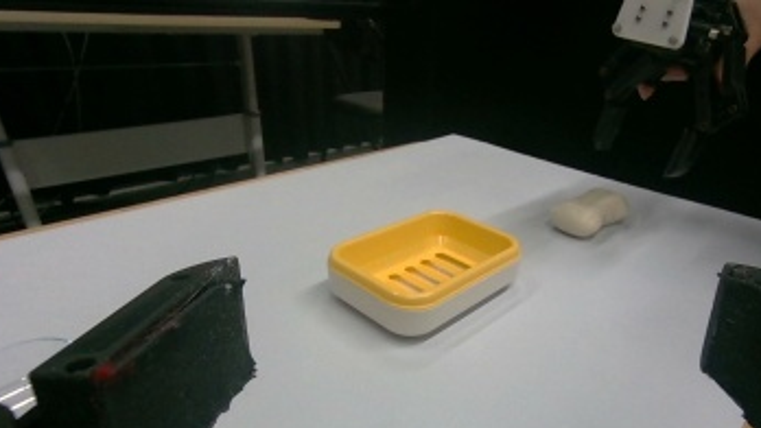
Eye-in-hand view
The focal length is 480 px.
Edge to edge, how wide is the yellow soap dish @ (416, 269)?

~13.8 cm

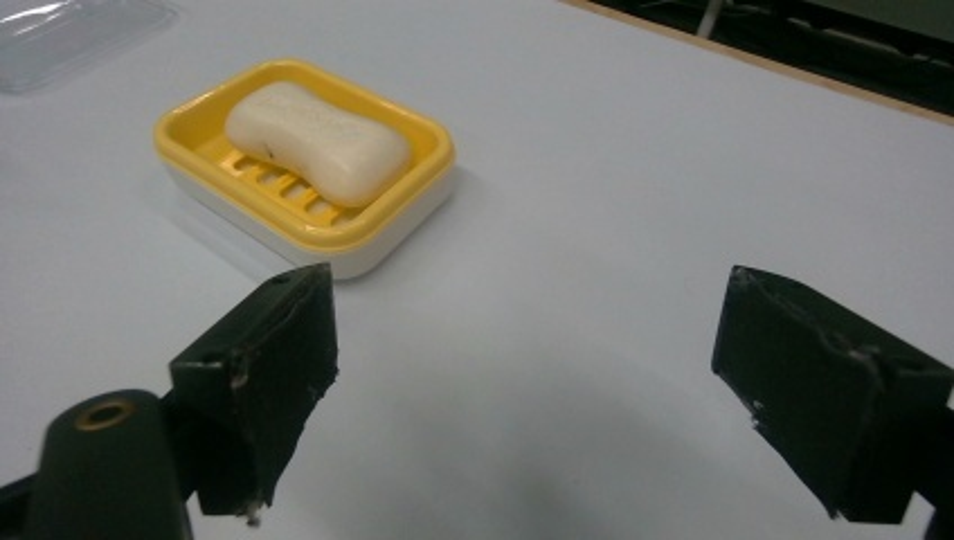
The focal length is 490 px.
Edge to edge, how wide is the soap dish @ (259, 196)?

~13.5 cm

